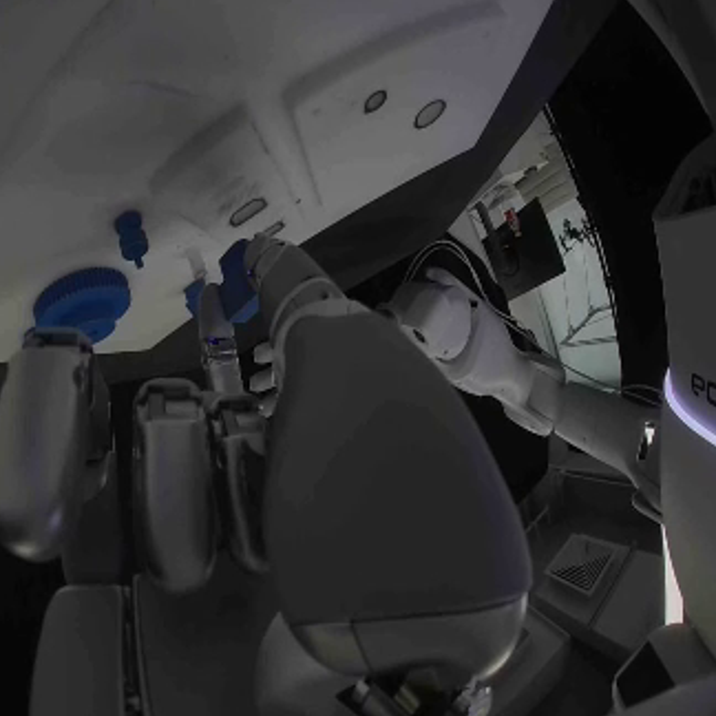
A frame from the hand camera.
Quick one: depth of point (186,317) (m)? About 0.266 m.
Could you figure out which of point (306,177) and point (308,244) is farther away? Point (308,244).
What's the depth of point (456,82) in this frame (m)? About 0.142 m.
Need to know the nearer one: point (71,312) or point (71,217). Point (71,217).
